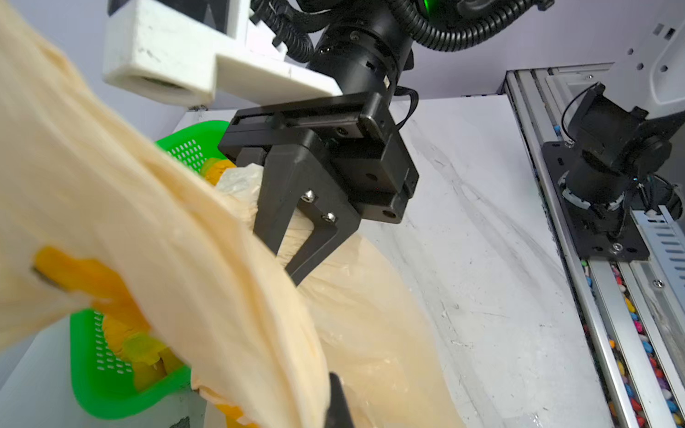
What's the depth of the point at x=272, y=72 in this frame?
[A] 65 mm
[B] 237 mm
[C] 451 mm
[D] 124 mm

[D]

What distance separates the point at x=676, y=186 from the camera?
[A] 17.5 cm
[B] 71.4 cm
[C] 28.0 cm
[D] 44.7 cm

[D]

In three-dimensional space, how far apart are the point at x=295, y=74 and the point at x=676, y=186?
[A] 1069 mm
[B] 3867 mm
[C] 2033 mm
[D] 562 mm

[D]

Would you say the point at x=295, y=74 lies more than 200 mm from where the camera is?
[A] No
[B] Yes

[A]

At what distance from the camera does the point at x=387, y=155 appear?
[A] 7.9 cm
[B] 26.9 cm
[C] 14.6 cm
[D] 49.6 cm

[C]

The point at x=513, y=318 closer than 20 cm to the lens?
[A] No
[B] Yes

[A]

